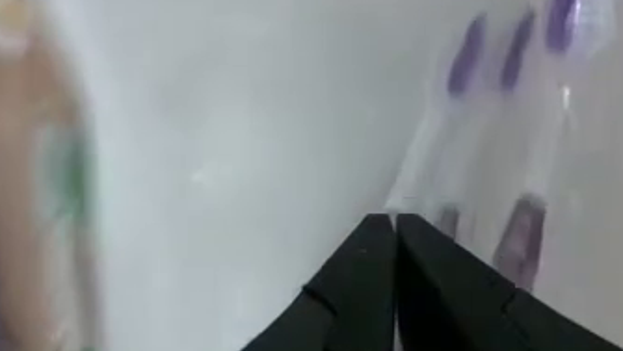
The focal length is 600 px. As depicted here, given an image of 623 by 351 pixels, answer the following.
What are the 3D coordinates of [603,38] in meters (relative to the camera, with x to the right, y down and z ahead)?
(0.066, -0.031, 0.132)

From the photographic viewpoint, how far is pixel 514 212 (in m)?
0.151

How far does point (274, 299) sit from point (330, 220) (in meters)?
0.028

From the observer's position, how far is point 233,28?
0.170 meters

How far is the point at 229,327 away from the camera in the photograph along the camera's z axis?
17.7 cm

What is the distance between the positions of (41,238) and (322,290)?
0.128 m

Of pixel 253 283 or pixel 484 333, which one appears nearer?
pixel 484 333

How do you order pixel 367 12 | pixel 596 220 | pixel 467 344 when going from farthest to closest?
pixel 367 12, pixel 596 220, pixel 467 344

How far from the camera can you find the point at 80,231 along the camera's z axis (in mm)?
176

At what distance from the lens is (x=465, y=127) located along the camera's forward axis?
0.539 feet

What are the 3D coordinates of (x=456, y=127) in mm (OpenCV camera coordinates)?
(40, -13, 166)

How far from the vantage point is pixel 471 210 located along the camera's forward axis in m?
0.164

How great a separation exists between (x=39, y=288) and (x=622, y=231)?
0.512 feet

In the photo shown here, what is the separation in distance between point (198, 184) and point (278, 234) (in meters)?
0.027

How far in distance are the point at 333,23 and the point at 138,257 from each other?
0.087 metres

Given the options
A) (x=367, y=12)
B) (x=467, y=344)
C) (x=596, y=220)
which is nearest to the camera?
(x=467, y=344)

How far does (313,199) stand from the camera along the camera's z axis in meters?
0.179

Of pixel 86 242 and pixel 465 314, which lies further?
pixel 86 242

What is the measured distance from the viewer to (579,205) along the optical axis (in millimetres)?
145

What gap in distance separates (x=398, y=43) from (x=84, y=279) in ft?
0.366

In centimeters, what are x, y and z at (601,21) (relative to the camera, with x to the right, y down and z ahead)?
(6.5, -3.5, 13.0)

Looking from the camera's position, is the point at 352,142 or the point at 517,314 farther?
the point at 352,142

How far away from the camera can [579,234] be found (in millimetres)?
147
